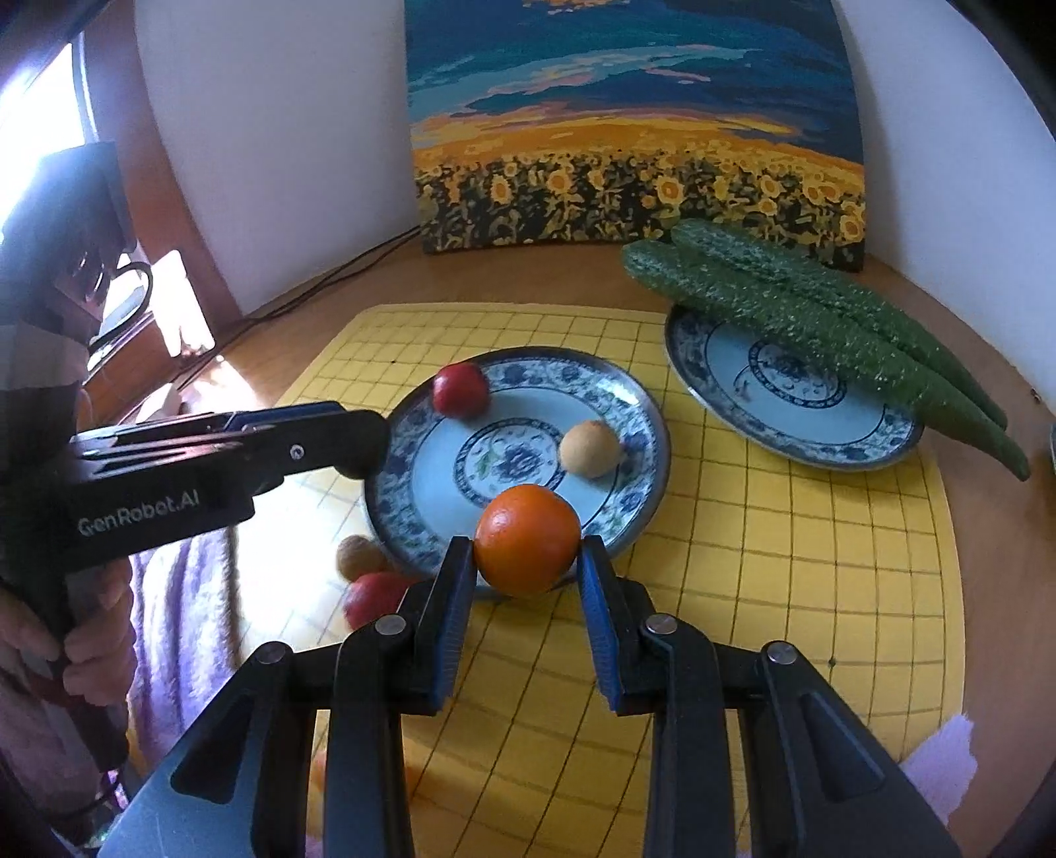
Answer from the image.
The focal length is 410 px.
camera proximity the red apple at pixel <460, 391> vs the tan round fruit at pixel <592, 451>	The tan round fruit.
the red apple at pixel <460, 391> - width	0.03 m.
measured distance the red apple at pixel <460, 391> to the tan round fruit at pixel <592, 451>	0.08 m.
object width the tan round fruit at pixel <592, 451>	0.03 m.
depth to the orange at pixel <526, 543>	0.11 m.
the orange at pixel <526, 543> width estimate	0.03 m.
